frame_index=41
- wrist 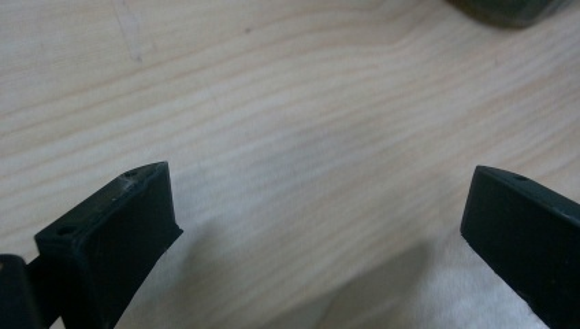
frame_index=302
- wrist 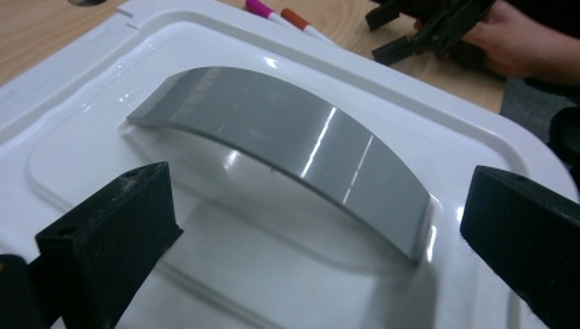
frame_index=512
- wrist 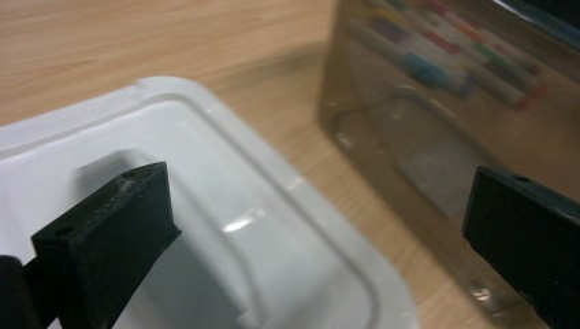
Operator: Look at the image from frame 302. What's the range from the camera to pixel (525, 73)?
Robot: 34.8 cm
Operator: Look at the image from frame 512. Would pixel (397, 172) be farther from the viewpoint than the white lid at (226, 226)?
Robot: Yes
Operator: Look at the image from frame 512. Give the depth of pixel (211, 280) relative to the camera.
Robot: 14.8 cm
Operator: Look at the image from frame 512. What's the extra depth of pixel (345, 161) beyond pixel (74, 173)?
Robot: 4.2 cm
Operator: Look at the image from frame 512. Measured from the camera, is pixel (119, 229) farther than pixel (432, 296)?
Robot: No
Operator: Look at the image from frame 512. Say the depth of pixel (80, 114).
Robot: 20.1 cm
